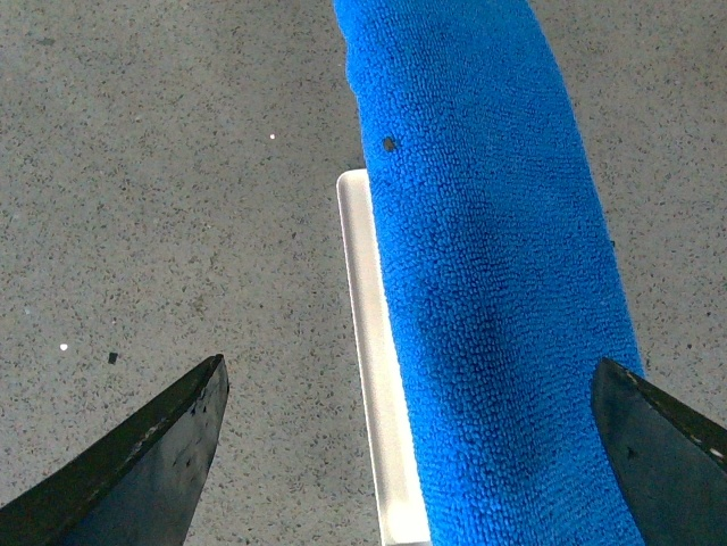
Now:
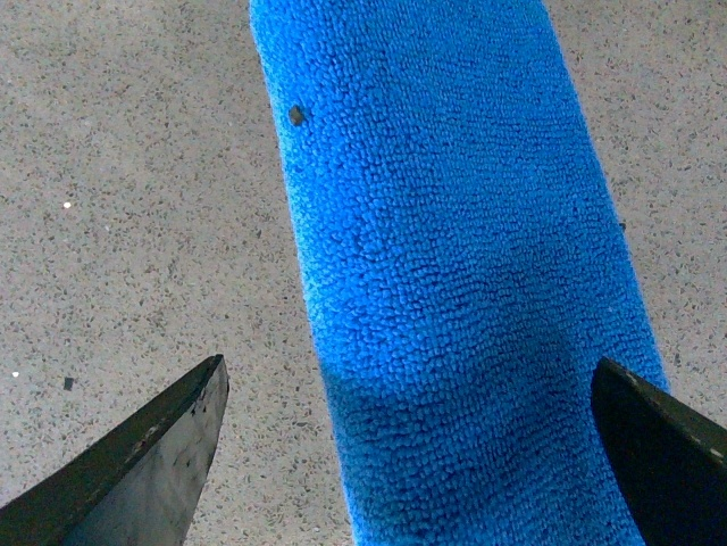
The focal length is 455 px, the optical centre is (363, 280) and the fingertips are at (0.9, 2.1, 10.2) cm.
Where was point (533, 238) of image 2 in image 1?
[549, 246]
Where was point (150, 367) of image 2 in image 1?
[189, 347]
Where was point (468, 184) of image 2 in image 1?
[507, 203]
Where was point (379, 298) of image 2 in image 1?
[449, 277]
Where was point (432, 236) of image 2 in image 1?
[484, 237]
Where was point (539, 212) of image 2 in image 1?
[554, 227]
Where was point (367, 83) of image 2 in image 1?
[441, 125]
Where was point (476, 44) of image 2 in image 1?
[512, 99]
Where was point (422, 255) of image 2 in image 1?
[477, 250]
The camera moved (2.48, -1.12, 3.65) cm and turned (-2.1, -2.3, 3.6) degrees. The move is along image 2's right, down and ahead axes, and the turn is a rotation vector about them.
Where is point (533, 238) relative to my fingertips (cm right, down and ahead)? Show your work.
In image 1: (549, 246)
Lens distortion: small
Without the rotation = (549, 246) rotated by (2.1, 2.3, -3.6) degrees = (568, 216)
Parallax in x = 568 - 533 = 35 px
Pixels from centre = 568 - 363 = 205 px
Depth = (focal length * move right - pixels from centre * move ahead) / parallax = (455 * 2.48 - 205 * 3.65) / 35 = (1128.4 - 748.25) / 35 = 380.15 / 35 = 10.9 cm
Right of the camera = (x - centre x) * depth / focal length = (533 - 363) * 10.9 / 455 = 4.1 cm
Down from the camera = (y - centre y) * depth / focal length = (238 - 280) * 10.9 / 455 = -1.0 cm
Offset = (right, down, depth) - fingertips = (4.1, -1.0, 10.9) - (0.9, 2.1, 10.2) = (3.2, -3.1, 0.7) cm
If I closed now, would that point be between the fingertips? no
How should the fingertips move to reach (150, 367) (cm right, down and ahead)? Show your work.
In image 1: (189, 347)
Lens distortion: small
Without the rotation = (189, 347) rotated by (2.1, 2.3, -3.6) degrees = (214, 339)
Parallax in x = 214 - 150 = 64 px
Pixels from centre = 214 - 363 = -149 px
Depth = (focal length * move right - pixels from centre * move ahead) / parallax = (455 * 2.48 - (-149) * 3.65) / 64 = (1128.4 - (-543.85)) / 64 = 1672.25 / 64 = 26.1 cm
Right of the camera = (x - centre x) * depth / focal length = (150 - 363) * 26.1 / 455 = -12.2 cm
Down from the camera = (y - centre y) * depth / focal length = (367 - 280) * 26.1 / 455 = 5.0 cm
Offset = (right, down, depth) - fingertips = (-12.2, 5.0, 26.1) - (0.9, 2.1, 10.2) = (-13.1, 2.9, 15.9) cm
If I closed now, would that point be between the fingertips? no
